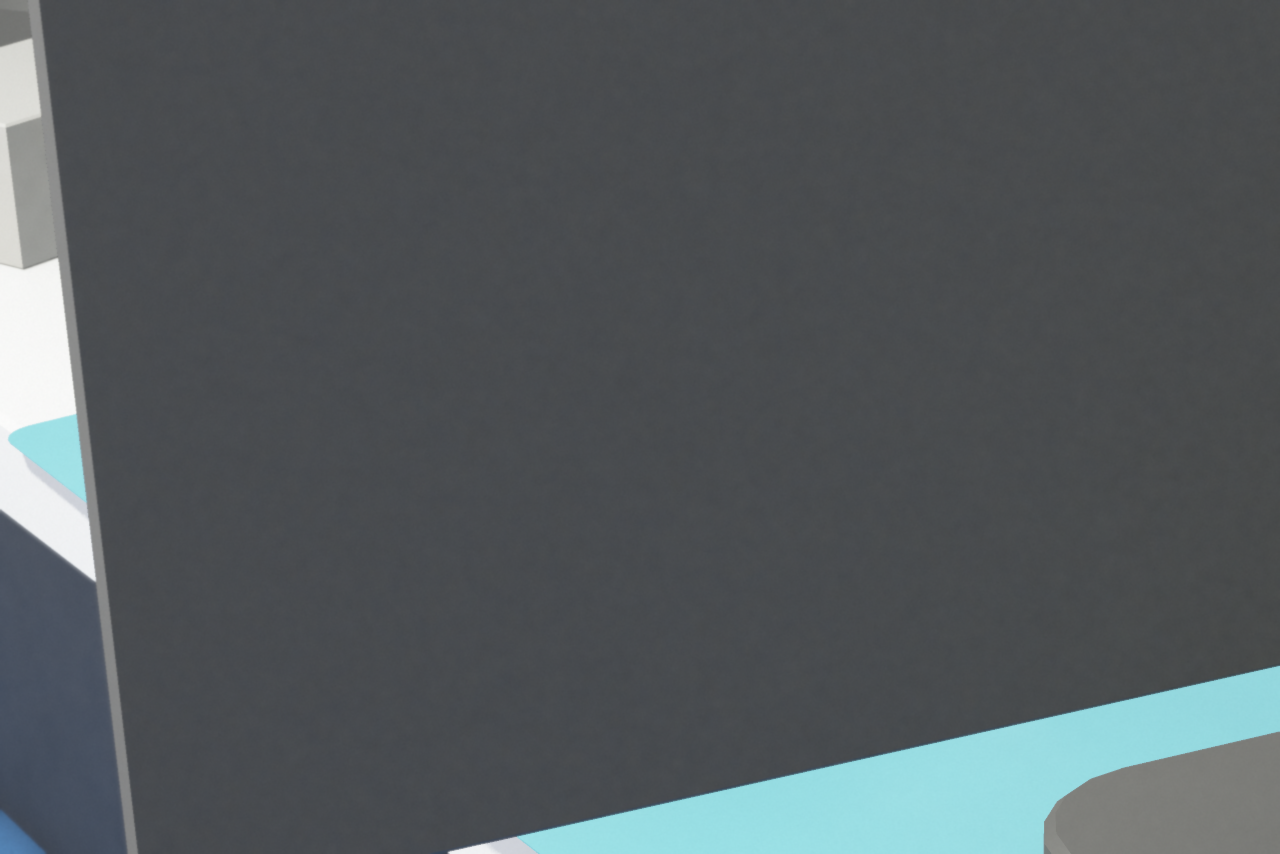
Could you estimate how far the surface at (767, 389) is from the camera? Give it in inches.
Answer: 16
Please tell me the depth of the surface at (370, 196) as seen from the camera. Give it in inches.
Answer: 15
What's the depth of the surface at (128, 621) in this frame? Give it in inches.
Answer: 15
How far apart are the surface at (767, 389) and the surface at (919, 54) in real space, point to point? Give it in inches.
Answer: 2
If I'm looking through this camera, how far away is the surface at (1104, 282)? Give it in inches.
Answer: 16
